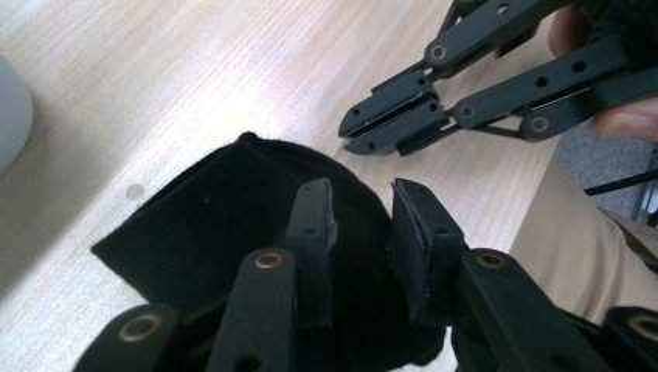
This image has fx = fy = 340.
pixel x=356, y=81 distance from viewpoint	0.161 meters
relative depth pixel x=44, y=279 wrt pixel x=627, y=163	-0.919 meters
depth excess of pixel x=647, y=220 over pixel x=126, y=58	0.858 meters
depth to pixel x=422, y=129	0.125 meters
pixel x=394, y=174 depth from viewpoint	0.157 meters
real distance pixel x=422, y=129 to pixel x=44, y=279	0.145 meters
